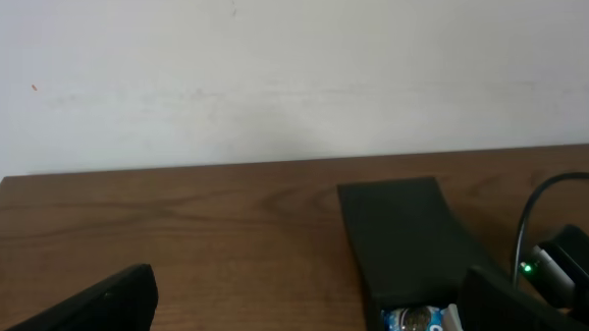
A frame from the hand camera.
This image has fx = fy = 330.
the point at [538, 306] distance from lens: 2.7 in
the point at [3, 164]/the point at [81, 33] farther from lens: the point at [3, 164]
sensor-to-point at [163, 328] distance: 19.3 in
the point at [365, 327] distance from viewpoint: 19.1 in
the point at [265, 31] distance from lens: 21.3 in
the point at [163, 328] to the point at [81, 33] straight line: 18.7 in
